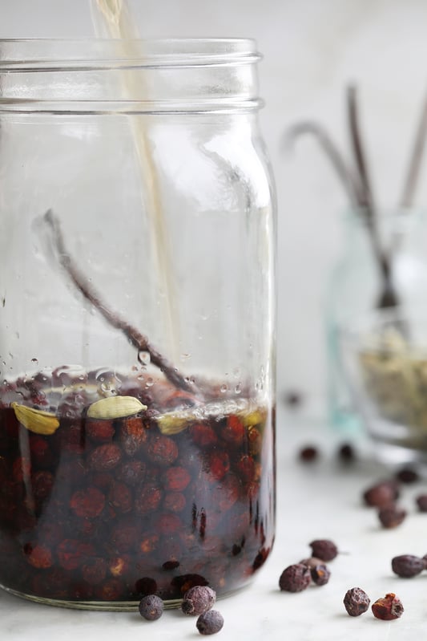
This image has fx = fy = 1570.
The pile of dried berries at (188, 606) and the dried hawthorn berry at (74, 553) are 0.037 metres apart.
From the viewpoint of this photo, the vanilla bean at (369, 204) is 0.691 metres away.
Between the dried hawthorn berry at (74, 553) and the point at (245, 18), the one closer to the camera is the dried hawthorn berry at (74, 553).
